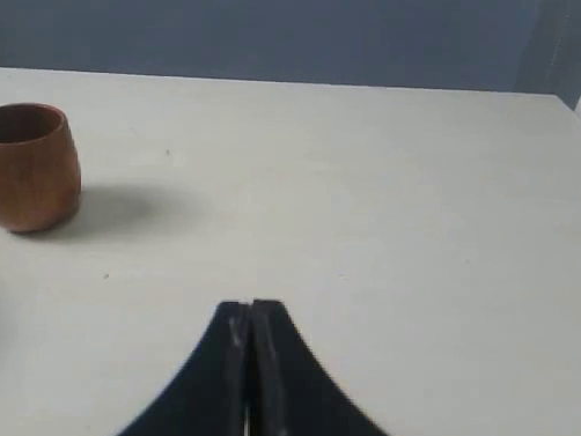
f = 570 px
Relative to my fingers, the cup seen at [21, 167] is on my left.
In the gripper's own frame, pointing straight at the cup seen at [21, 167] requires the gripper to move down.
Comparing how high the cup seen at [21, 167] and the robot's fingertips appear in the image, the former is higher.
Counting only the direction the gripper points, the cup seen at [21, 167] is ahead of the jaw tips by 26.1 cm.
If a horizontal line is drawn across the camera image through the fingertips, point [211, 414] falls below it.
